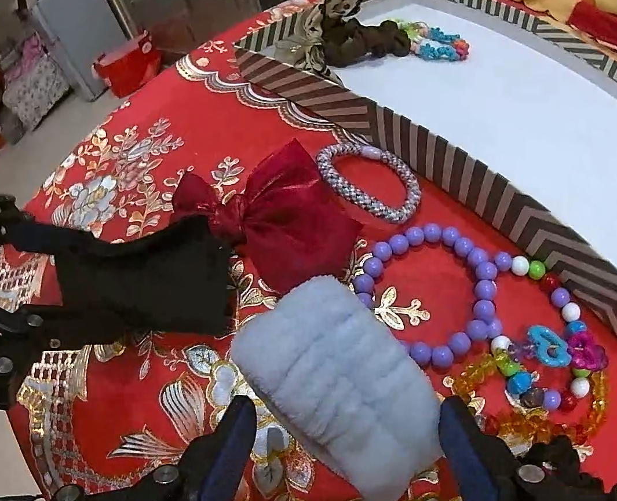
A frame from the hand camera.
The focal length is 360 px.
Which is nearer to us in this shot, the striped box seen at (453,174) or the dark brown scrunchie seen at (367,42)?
striped box
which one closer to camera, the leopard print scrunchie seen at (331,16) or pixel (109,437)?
pixel (109,437)
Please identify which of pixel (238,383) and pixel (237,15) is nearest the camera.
pixel (238,383)
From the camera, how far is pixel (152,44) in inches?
76.9
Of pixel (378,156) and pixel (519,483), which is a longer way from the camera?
pixel (378,156)
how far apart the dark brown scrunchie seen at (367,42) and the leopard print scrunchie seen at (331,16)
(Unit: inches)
1.6
